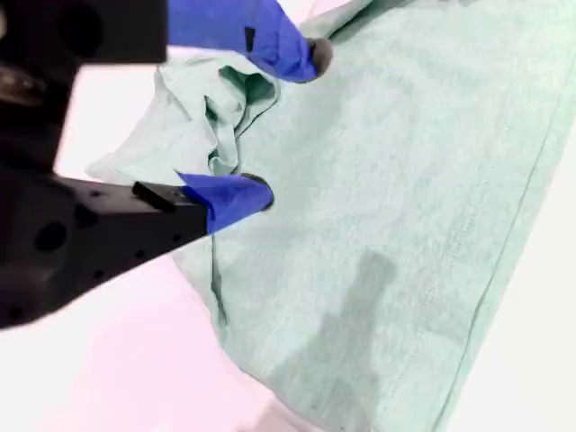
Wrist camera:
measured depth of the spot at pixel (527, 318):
111 mm
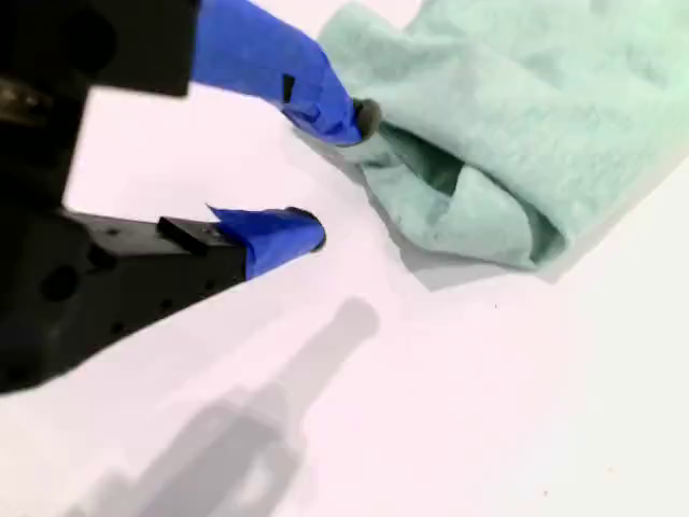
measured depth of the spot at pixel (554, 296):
126 mm
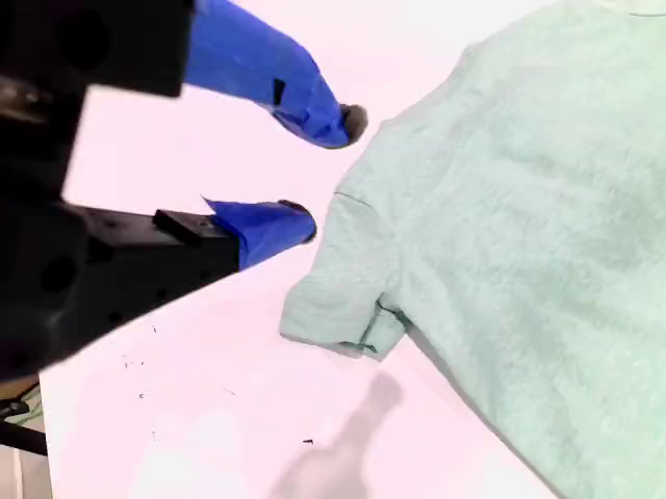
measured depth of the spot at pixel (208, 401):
231 mm
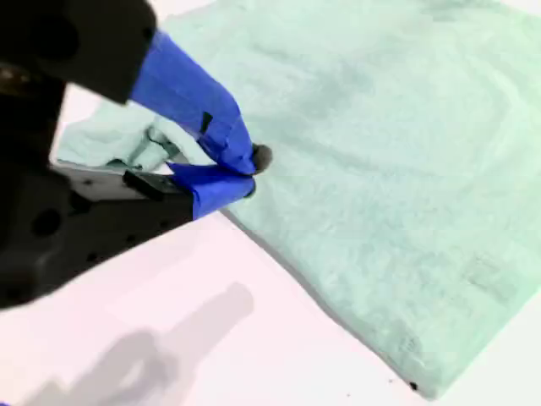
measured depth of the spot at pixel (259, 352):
139 mm
